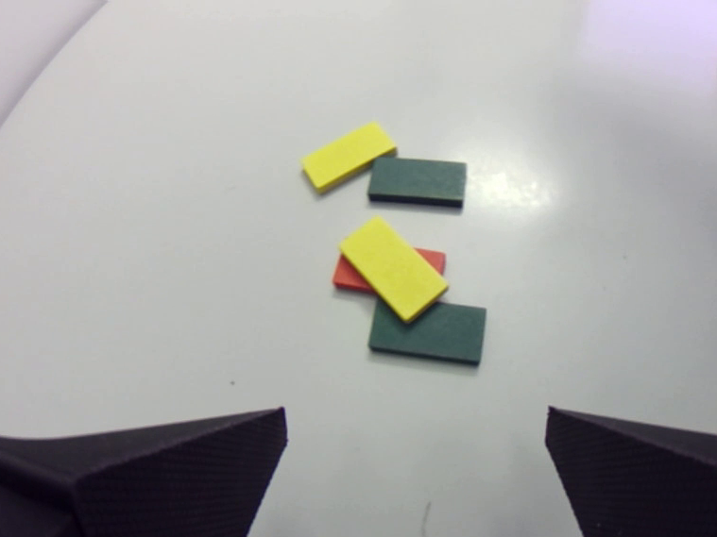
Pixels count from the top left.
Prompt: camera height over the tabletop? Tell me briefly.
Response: The camera is at 15.7 cm.

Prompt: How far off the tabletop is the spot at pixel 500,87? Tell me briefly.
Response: Its height is 0.0 cm.

